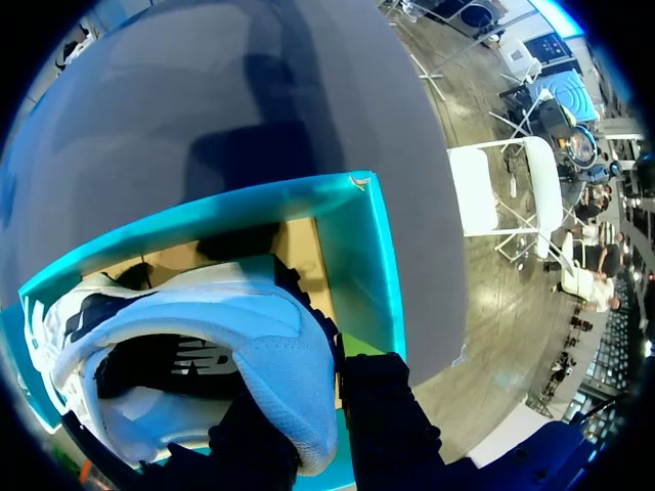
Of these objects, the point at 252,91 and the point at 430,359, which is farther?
the point at 430,359

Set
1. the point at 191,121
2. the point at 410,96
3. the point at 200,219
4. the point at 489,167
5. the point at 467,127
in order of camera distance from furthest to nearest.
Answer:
the point at 489,167 → the point at 467,127 → the point at 410,96 → the point at 191,121 → the point at 200,219

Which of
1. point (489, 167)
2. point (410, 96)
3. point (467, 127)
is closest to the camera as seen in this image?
point (410, 96)

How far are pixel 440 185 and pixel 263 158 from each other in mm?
251

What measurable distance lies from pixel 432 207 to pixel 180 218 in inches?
11.84

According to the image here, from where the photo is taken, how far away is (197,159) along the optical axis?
0.654 feet

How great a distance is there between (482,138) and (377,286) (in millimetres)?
2036

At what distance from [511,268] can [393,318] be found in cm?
227.0

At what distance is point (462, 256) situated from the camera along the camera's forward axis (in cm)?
30.6

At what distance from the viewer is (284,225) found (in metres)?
0.228

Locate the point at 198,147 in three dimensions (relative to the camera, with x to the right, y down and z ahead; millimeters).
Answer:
(-147, -118, 198)

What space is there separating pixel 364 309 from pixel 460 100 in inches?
79.78

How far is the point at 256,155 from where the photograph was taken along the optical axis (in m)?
0.217

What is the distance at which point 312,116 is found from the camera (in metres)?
0.229

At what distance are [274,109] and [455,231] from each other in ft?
1.027

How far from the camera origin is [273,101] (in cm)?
21.5

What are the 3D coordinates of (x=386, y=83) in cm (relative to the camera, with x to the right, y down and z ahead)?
(9.3, -25.7, 25.0)

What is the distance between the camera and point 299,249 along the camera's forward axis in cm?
23.4

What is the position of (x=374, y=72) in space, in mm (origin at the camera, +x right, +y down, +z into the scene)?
(75, -275, 244)

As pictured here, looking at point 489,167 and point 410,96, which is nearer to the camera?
point 410,96

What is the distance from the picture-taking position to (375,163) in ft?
0.831

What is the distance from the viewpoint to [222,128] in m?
0.203

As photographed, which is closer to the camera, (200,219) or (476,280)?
(200,219)
